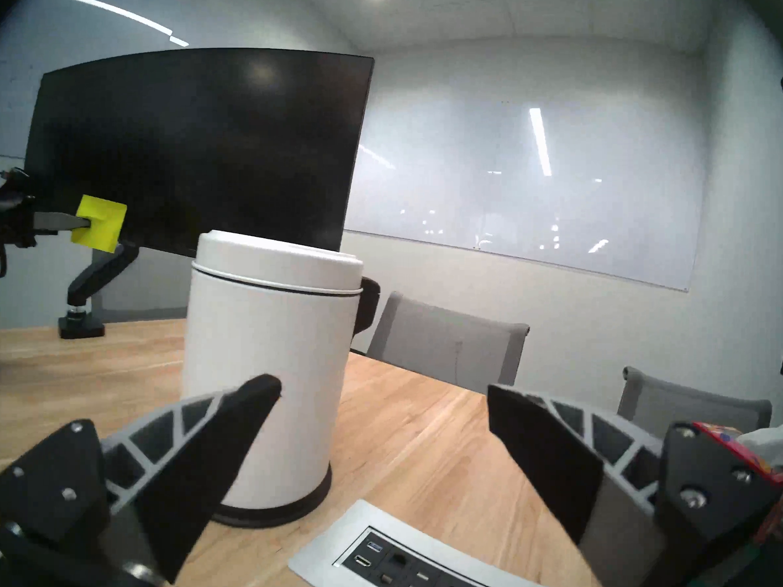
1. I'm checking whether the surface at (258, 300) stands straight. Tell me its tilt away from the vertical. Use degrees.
2 deg.
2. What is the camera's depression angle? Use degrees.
5 deg.
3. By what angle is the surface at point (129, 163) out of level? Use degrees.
84 deg.
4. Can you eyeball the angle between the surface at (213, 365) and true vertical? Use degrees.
0 deg.
